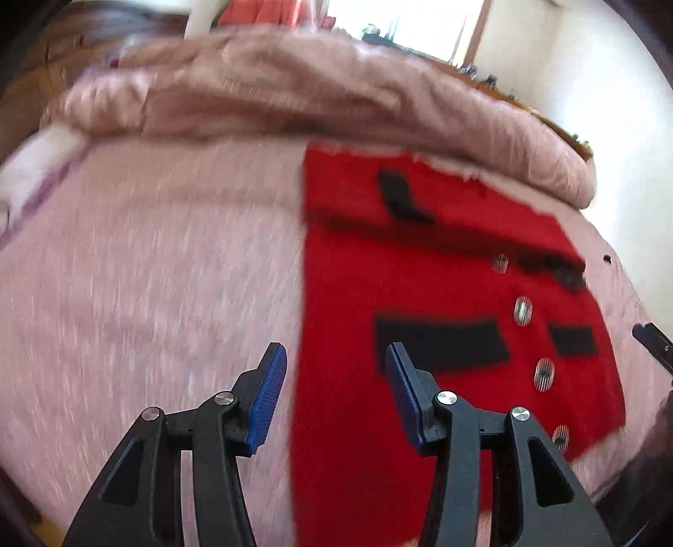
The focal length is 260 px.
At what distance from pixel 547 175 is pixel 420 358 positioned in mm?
714

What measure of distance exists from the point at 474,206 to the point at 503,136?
30.5cm

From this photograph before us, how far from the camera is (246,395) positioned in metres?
0.08

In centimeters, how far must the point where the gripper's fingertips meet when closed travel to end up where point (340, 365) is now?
2.8

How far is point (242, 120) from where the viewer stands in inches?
13.71

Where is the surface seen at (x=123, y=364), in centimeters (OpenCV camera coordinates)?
(-14.7, 5.6, 12.6)

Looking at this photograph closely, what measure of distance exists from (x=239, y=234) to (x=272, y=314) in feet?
0.31

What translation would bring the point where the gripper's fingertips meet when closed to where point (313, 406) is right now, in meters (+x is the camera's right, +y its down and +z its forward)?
(-0.013, 0.035, 0.004)

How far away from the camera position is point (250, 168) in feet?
1.02

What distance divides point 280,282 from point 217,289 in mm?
50

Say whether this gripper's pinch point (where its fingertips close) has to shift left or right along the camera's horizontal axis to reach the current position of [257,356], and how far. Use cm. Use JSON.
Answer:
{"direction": "left", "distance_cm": 5.1}

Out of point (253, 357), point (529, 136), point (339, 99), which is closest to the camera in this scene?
point (253, 357)

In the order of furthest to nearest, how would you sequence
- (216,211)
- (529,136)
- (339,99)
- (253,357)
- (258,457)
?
1. (529,136)
2. (339,99)
3. (216,211)
4. (253,357)
5. (258,457)

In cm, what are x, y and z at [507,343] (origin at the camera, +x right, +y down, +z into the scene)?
(14.7, 5.3, 18.5)

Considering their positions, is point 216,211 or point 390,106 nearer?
point 216,211

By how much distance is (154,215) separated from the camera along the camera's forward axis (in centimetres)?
22.7

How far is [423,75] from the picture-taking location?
0.34m

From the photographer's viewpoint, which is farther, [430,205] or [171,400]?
[430,205]

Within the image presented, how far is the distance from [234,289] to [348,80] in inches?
15.09

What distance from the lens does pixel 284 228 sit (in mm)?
241

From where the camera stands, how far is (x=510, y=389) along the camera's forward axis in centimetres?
15.6

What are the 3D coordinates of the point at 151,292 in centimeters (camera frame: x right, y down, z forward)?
(-14.8, 0.8, 16.7)

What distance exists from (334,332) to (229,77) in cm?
44.0

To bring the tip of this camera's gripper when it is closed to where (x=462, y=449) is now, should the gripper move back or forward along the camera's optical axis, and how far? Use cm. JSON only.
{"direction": "back", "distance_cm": 8.0}

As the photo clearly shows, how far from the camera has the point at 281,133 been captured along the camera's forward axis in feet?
1.29

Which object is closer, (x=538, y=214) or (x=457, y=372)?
(x=457, y=372)

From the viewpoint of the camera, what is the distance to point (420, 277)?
0.22m
